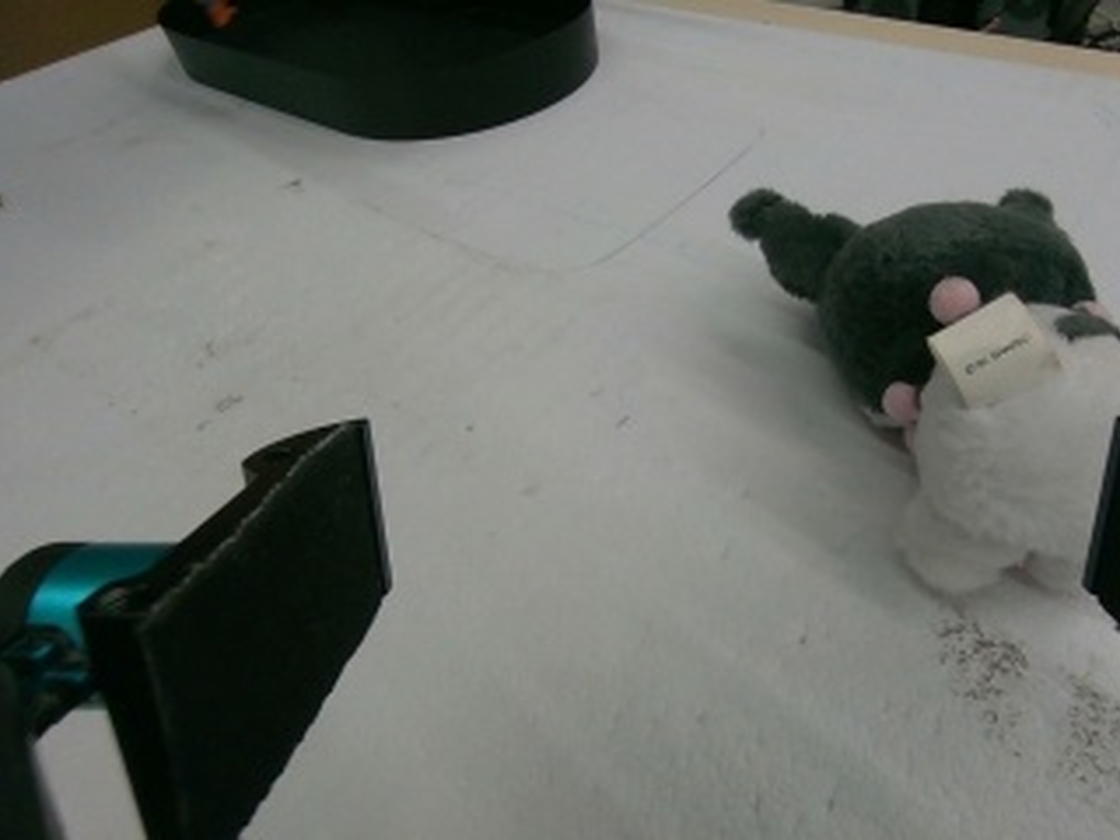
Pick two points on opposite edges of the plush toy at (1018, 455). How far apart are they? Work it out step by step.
Physical span: about 6.2 cm
Opposite edges: (939, 586), (1101, 320)
Apparent span = sqrt((1101 - 939)^2 + (586 - 320)^2) = 311 px
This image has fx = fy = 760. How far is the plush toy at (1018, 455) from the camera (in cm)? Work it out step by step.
Distance from the camera = focal length * physical span / apparent span = 760 * 6.2 / 311 = 15.2 cm
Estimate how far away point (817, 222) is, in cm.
20.8
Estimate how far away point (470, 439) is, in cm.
21.5
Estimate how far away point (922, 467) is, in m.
0.155
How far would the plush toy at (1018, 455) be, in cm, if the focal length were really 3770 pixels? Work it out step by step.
Distance from the camera = focal length * physical span / apparent span = 3770 * 6.2 / 311 = 75.2 cm
